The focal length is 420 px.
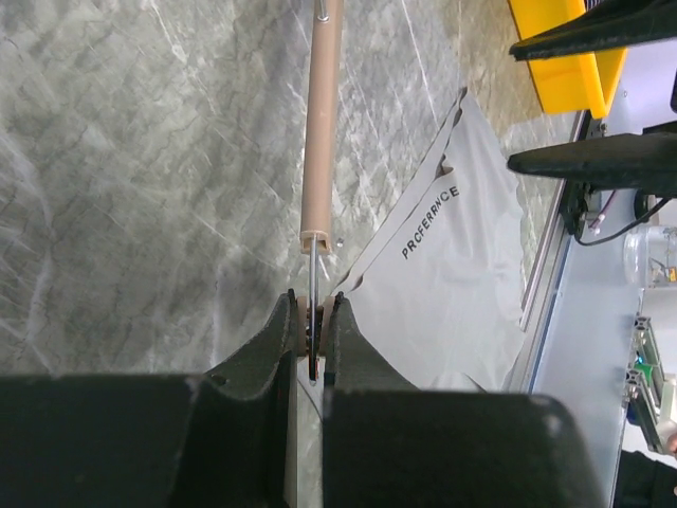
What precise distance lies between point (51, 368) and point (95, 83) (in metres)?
0.108

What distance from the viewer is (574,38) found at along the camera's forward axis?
134mm

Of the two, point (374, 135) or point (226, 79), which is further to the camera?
point (374, 135)

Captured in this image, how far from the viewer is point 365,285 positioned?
265mm

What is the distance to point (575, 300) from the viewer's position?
562mm

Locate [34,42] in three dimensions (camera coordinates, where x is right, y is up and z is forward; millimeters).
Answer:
(-106, 75, 144)

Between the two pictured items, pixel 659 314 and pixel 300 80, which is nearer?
pixel 300 80

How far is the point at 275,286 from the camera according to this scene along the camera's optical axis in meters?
0.217

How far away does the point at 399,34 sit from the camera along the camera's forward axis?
28.7 cm

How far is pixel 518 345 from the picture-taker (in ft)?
1.415

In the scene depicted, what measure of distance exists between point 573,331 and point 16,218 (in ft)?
2.004

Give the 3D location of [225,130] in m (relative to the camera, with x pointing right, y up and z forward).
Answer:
(-0.053, 0.060, 0.196)

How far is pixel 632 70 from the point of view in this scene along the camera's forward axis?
2.339 ft

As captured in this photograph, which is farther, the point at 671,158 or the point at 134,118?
the point at 134,118

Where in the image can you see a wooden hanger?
(321, 127)

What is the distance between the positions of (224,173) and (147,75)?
51mm

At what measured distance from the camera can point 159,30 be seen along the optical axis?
0.173 m

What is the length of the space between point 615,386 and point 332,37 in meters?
0.825
